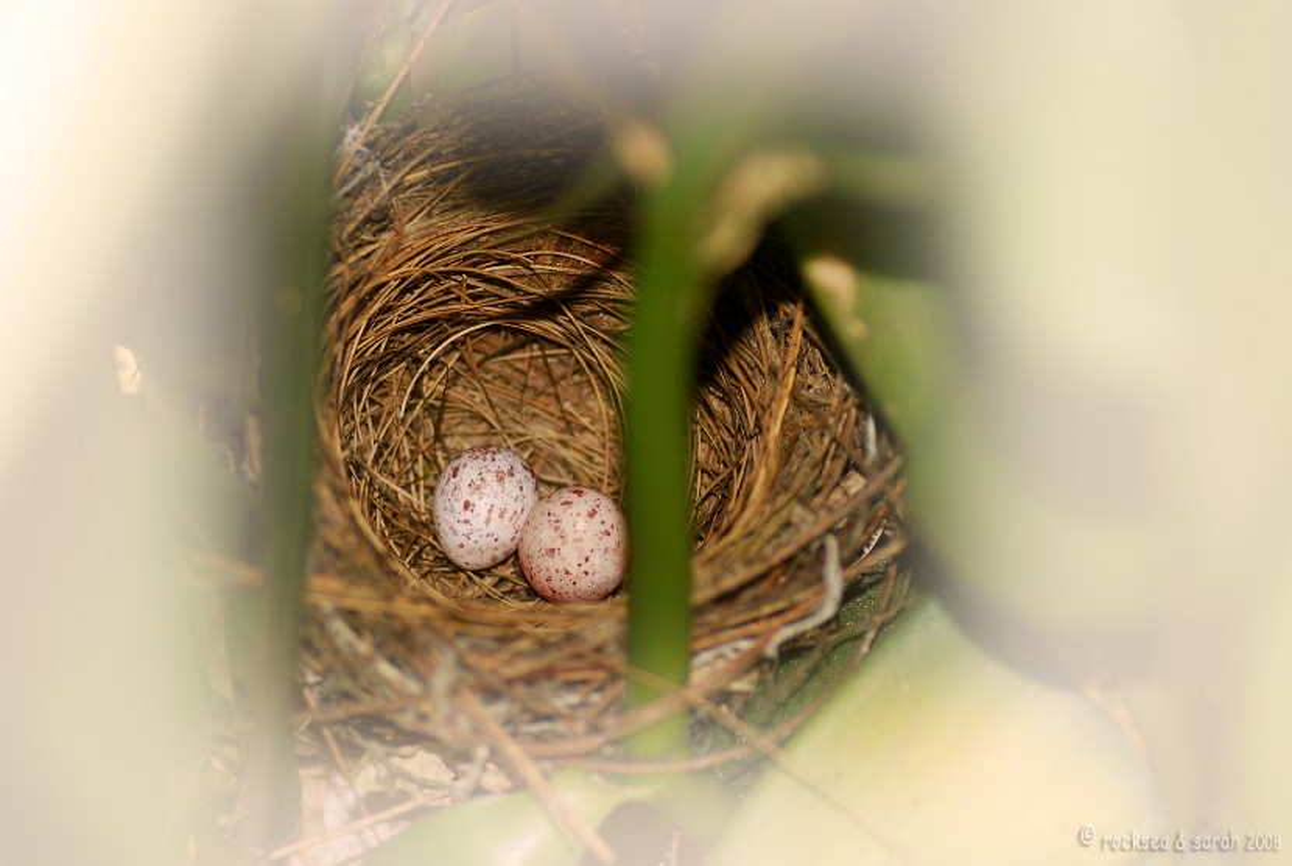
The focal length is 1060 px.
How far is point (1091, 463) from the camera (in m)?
0.13
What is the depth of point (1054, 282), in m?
0.12
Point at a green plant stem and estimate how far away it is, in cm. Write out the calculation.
Pixel: (663, 460)
Endpoints: (654, 754), (673, 189)
Size in the image = √((673 − 654)² + (754 − 189)²) = 565 px
Physical size ≈ 6.8 cm
Depth = focal length × physical size / size in the image = 1060 × 6.8 / 565 = 12.8 cm
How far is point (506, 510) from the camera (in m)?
0.18
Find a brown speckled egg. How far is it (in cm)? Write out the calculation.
Pixel: (483, 505)
Endpoints: (463, 567), (502, 447)
Size in the image = √((502 − 463)² + (567 − 447)²) = 126 px
Physical size ≈ 2.2 cm
Depth = focal length × physical size / size in the image = 1060 × 2.2 / 126 = 18.5 cm
